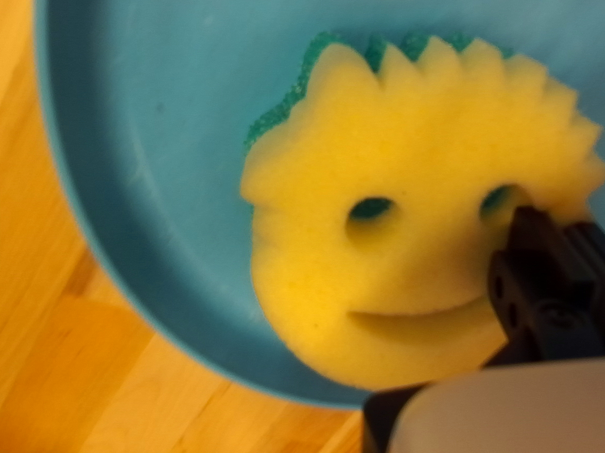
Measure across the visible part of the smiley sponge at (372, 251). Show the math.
True size ~ 9.5 cm
Edge pixels: (299, 358), (505, 58)
Size in pixels = sqrt((505 - 299)**2 + (358 - 58)**2) = 364 px
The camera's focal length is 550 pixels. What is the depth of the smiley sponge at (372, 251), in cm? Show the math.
Depth = focal length * true size / size in pixels = 550 * 9.5 / 364 = 14.4 cm
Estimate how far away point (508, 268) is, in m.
0.136
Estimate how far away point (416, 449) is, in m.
0.070
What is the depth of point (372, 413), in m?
0.100
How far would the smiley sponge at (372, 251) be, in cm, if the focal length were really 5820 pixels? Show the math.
Depth = focal length * true size / size in pixels = 5820 * 9.5 / 364 = 151.9 cm
